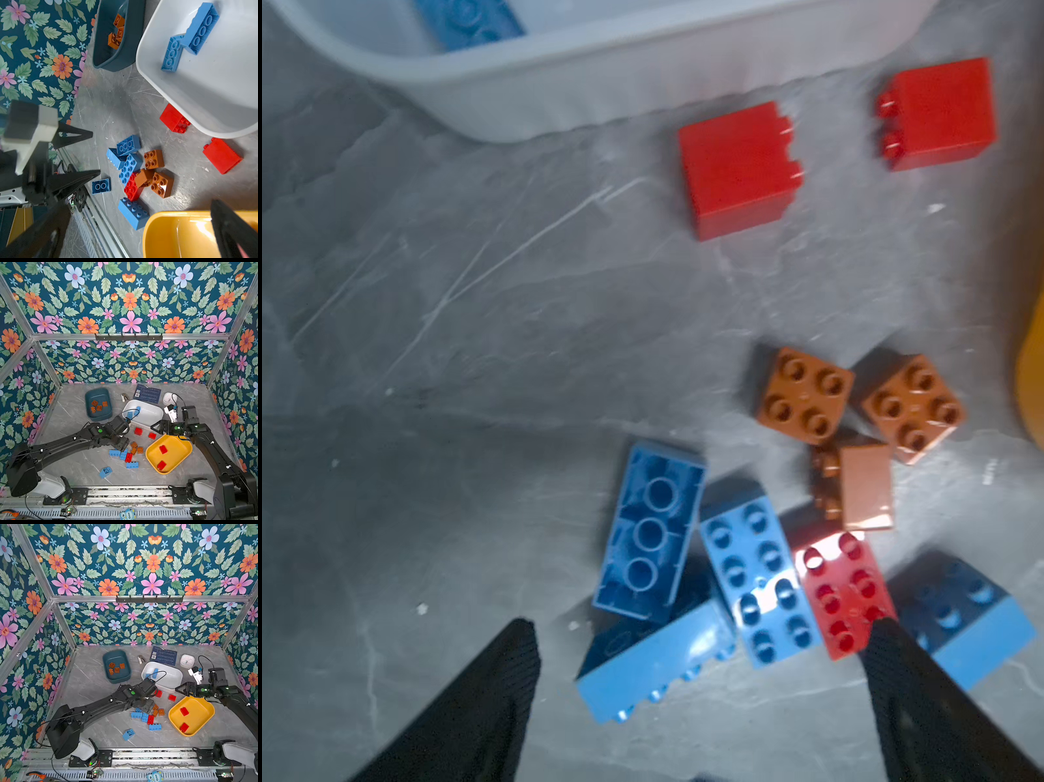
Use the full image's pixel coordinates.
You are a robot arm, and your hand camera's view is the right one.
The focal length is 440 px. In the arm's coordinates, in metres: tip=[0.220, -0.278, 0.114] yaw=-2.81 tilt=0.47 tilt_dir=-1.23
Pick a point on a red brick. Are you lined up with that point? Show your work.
Red brick: pixel (844, 590)
Spot straight below the gripper: (706, 529)
Offset right in the image ≈ 0.057 m
Offset up in the image ≈ -0.025 m
Image right, in the arm's axes = (cos(yaw), sin(yaw)) = (cos(-2.81), sin(-2.81)) = (-0.946, -0.326)
Image up, in the arm's axes = (-sin(yaw), cos(yaw)) = (0.326, -0.946)
Move = offset right × image right + offset up × image up = 0.057 × (-0.946, -0.326) + (-0.025) × (0.326, -0.946) = (-0.062, 0.005) m
New position = tip + move = (0.220, -0.278) + (-0.062, 0.005) = (0.158, -0.273) m
Length of the move = √((-0.062)² + 0.005²) = 0.062 m
Lined up (within 0.02 m)? 0.062 ≥ 0.02, so no
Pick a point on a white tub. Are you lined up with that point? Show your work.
White tub: pixel (620, 89)
Spot straight below the gripper: (706, 529)
Offset right in the image ≈ -0.030 m
Offset up in the image ≈ 0.157 m
Image right, in the arm's axes = (cos(yaw), sin(yaw)) = (cos(-2.81), sin(-2.81)) = (-0.946, -0.326)
Image up, in the arm's axes = (-sin(yaw), cos(yaw)) = (0.326, -0.946)
Move = offset right × image right + offset up × image up = -0.030 × (-0.946, -0.326) + 0.157 × (0.326, -0.946) = (0.080, -0.139) m
New position = tip + move = (0.220, -0.278) + (0.080, -0.139) = (0.300, -0.417) m
Length of the move = √(0.080² + (-0.139)²) = 0.160 m
Lined up (within 0.02 m)? 0.160 ≥ 0.02, so no
